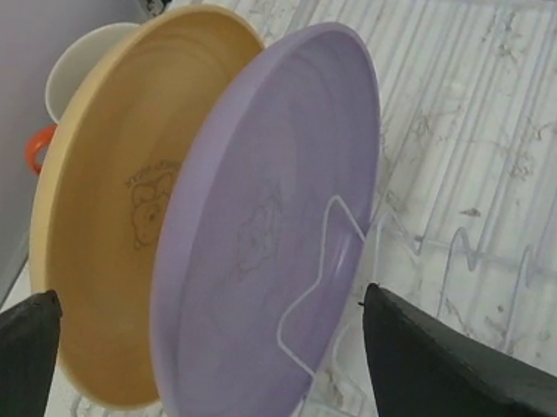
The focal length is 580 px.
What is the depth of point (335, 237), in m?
0.308
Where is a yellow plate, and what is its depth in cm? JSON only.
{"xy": [134, 117], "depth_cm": 26.3}
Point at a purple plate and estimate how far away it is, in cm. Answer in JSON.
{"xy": [288, 142], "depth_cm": 24.9}
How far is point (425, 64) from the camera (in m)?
0.405
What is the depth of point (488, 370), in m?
0.091
